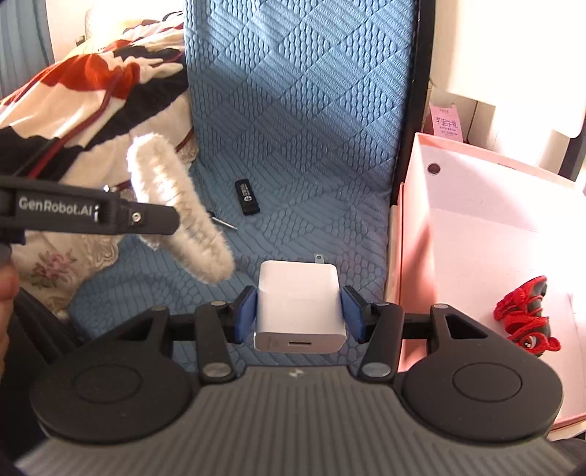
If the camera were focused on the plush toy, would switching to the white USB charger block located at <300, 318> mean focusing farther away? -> no
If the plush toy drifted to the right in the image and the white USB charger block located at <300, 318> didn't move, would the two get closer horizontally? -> no
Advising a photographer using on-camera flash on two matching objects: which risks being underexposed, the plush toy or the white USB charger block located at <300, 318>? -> the plush toy
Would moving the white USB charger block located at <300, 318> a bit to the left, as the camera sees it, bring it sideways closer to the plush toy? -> no
